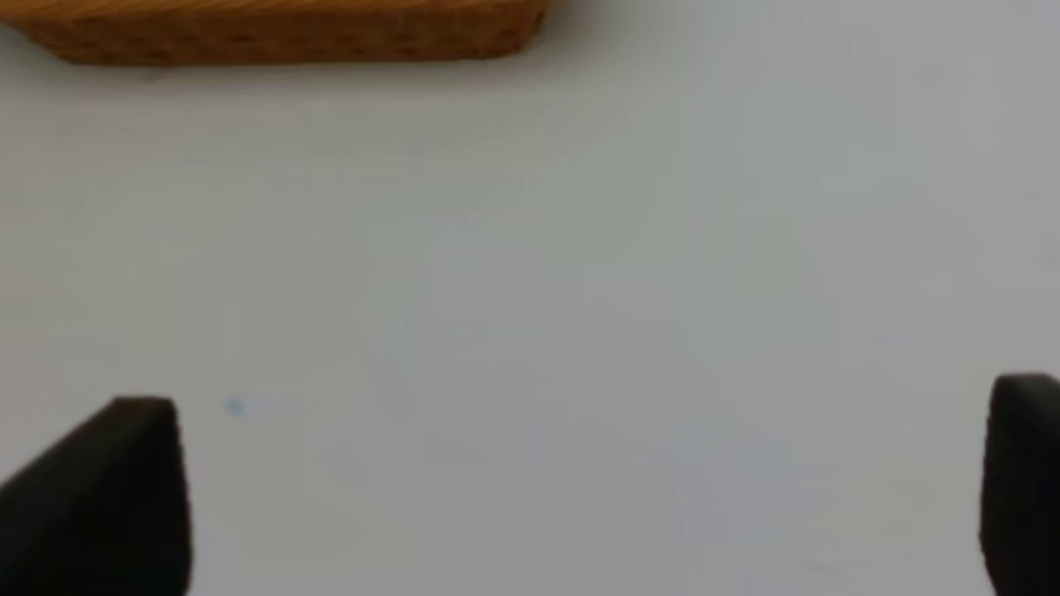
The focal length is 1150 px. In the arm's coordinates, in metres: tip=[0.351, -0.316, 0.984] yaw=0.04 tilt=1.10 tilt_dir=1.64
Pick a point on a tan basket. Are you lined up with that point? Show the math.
Tan basket: at (281, 8)
Going straight down, the gripper lands: below the picture
Gap right in the picture ≈ -0.125 m
Gap up in the picture ≈ 0.309 m
Picture right, in the arm's axes = (cos(yaw), sin(yaw)) = (cos(0.04), sin(0.04)) = (0.999, 0.040)
Picture up, in the arm's axes = (-sin(yaw), cos(yaw)) = (-0.040, 0.999)
Move = gap right × picture right + gap up × picture up = -0.125 × (0.999, 0.040) + 0.309 × (-0.040, 0.999) = (-0.137, 0.304) m
Goal = tip + move = (0.351, -0.316) + (-0.137, 0.304) = (0.214, -0.012) m
Distance to move = √((-0.137)² + 0.304²) = 0.333 m
Lined up (within 0.02 m)? 0.333 ≥ 0.02, so no
